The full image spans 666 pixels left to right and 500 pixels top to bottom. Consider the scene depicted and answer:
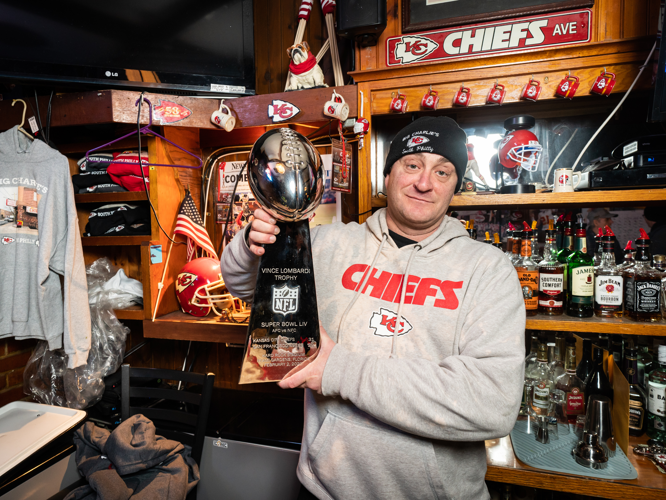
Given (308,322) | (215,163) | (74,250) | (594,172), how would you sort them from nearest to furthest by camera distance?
(308,322) → (594,172) → (74,250) → (215,163)

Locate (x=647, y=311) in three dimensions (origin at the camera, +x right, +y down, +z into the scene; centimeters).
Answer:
(104, 20, 130)

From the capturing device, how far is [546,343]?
151 cm

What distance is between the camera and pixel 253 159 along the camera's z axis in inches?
32.9

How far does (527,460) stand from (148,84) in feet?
6.62

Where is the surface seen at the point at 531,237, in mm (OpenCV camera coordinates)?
(740, -46, 1455)

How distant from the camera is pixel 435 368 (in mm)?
868

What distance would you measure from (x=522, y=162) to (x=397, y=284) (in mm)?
747

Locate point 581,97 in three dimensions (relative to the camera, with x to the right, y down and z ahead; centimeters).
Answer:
(92, -56, 145)

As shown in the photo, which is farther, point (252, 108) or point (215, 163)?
point (215, 163)

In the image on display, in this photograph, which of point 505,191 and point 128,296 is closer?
point 505,191

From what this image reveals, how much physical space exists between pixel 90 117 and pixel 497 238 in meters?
1.69

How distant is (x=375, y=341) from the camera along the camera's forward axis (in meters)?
1.02

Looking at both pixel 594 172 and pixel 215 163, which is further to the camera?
pixel 215 163

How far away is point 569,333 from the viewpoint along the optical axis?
155 centimetres

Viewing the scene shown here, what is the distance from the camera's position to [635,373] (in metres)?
1.44

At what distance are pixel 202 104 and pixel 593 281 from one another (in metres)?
1.66

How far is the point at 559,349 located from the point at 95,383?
1.96 m

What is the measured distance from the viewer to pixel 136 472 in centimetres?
131

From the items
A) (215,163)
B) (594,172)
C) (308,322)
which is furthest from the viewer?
(215,163)

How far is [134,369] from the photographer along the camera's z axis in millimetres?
1588

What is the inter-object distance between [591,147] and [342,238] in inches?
45.4

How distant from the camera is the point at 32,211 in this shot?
5.07 ft
